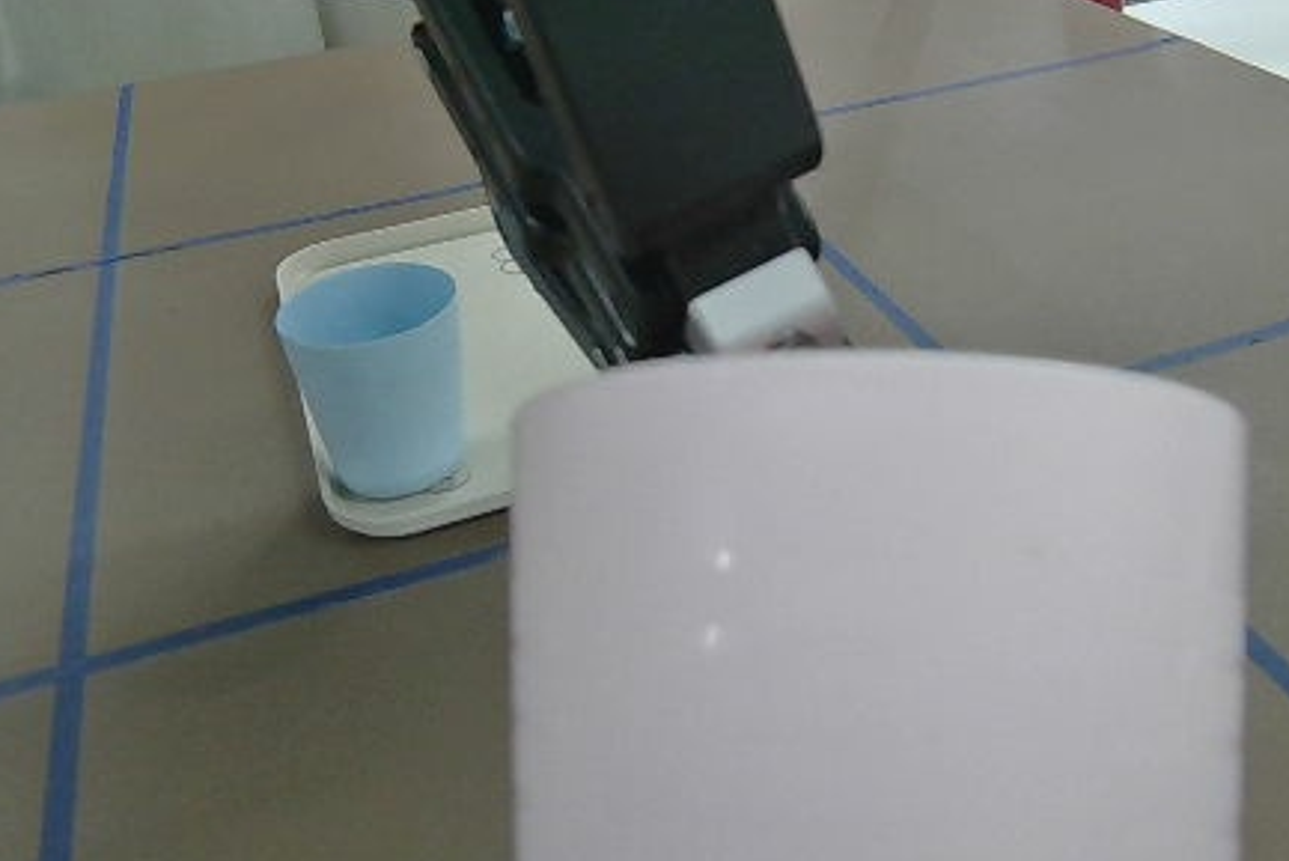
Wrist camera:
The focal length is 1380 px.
Operator: I'd like to know the width of the pale-blue IKEA cup seen at (403, 356).
Options: 4 cm | 7 cm
Robot: 7 cm
Operator: I'm curious how long the pale-blue IKEA cup seen at (403, 356) is.
Options: 11 cm | 7 cm
Robot: 11 cm
Operator: Need depth of the pale-blue IKEA cup seen at (403, 356) from the camera.
Options: 119 cm | 57 cm
Robot: 57 cm
